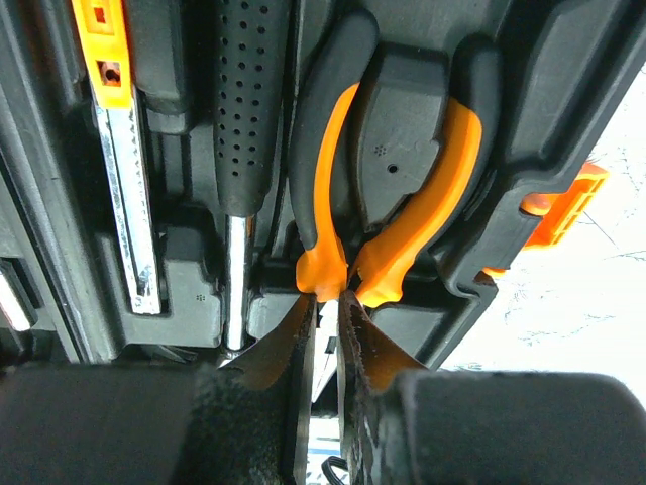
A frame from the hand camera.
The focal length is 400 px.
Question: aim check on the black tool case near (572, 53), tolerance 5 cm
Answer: no

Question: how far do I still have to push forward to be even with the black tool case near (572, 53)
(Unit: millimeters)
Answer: Around 17 mm to go.

